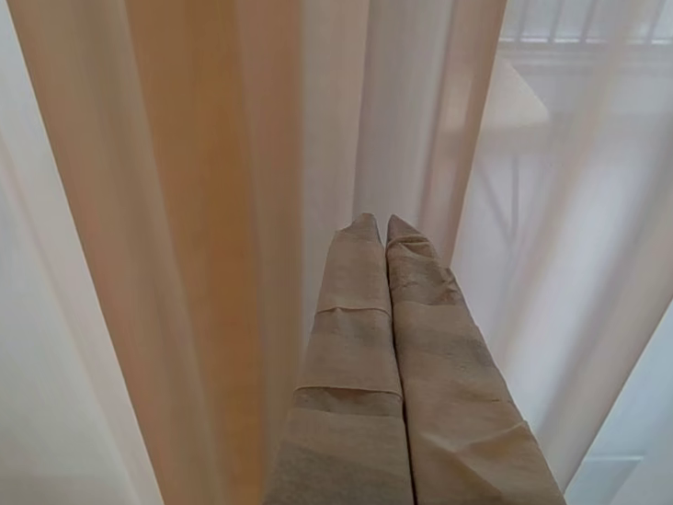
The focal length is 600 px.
Depth of pixel (x=148, y=350) from the viewer?

53.0 cm.

If I drew a straight line from pixel (x=173, y=353) to pixel (x=148, y=350), how long would it be?

2.2 cm.

What's the depth of pixel (x=227, y=219) in this frame?

48.8 cm.

I want to know how far pixel (x=173, y=353) is from the camera.

53.8 cm.

I'd like the distance from the camera to pixel (x=224, y=329).

54.4 cm.

What's the depth to pixel (x=185, y=275)?

50.6 cm.

How long would a straight line from pixel (x=150, y=306) to pixel (x=227, y=219) be?

10.4 cm.

